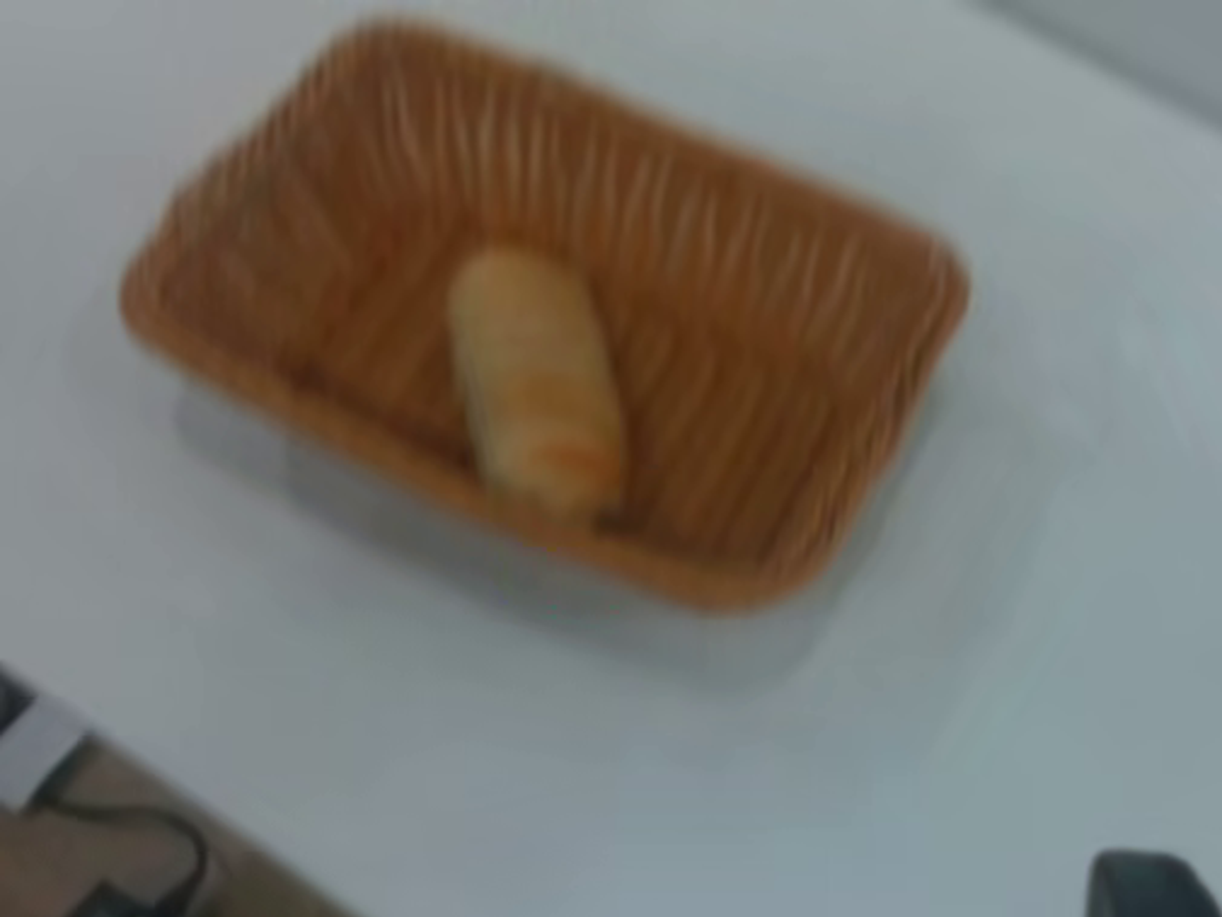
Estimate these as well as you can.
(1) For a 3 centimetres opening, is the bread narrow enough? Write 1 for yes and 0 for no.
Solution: 0
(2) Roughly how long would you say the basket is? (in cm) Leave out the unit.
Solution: 29.6
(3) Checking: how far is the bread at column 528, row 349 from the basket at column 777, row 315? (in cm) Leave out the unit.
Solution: 12.0
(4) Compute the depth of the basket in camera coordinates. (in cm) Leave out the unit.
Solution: 65.5
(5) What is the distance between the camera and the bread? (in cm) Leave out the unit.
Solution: 59.5
